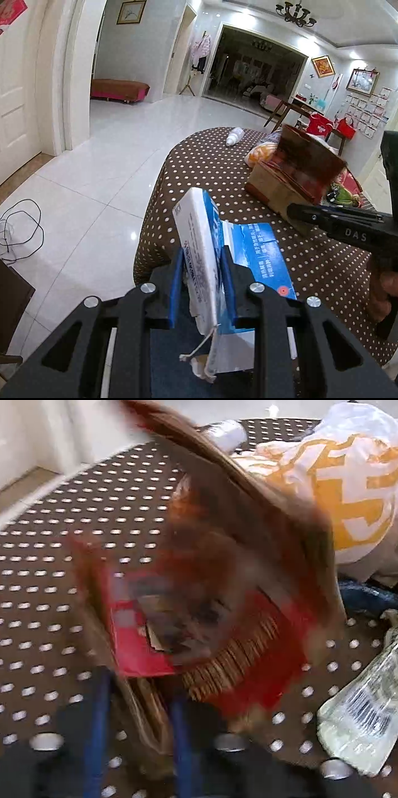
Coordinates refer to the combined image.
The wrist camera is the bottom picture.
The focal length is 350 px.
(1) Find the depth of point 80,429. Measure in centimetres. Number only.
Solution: 154.7
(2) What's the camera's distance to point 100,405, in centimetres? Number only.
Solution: 152.9
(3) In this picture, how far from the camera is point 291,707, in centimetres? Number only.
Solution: 20.1
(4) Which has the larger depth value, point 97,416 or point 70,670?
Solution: point 97,416
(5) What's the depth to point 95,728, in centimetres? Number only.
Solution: 8.7
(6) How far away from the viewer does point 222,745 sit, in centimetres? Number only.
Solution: 8.3
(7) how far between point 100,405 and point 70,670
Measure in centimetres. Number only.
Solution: 171.5
